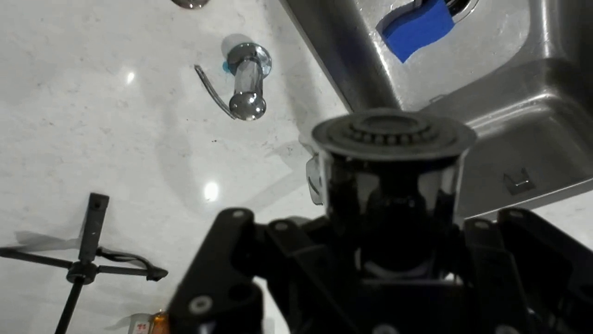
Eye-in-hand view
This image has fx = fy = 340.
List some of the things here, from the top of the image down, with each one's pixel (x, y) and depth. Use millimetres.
1. blue sponge: [417, 29]; 619 mm
2. chrome faucet: [250, 63]; 381 mm
3. stainless steel sink: [519, 73]; 731 mm
4. black tripod: [82, 272]; 623 mm

